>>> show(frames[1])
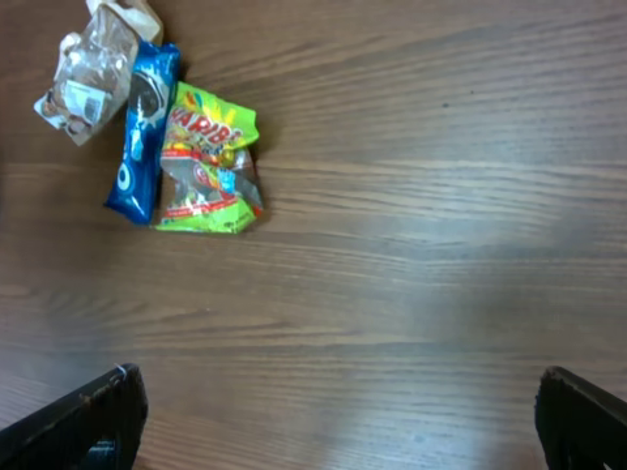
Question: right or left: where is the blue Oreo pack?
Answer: Left.

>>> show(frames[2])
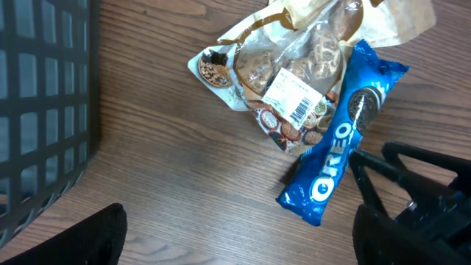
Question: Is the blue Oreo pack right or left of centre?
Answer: Right.

